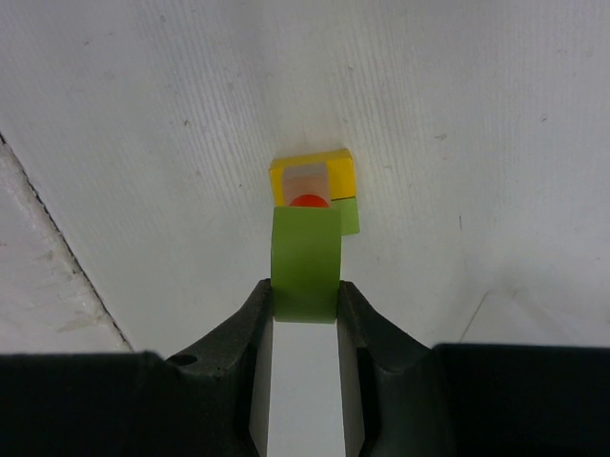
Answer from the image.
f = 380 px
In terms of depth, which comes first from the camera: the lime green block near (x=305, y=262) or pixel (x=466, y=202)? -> the lime green block near (x=305, y=262)
